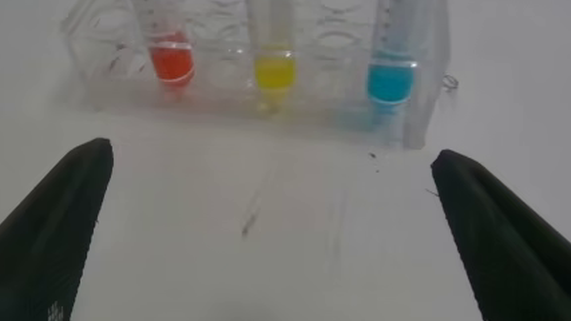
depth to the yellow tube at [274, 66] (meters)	0.291
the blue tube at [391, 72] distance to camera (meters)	0.263
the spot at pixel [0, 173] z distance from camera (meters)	0.298
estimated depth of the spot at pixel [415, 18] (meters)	0.236
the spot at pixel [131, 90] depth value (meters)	0.340
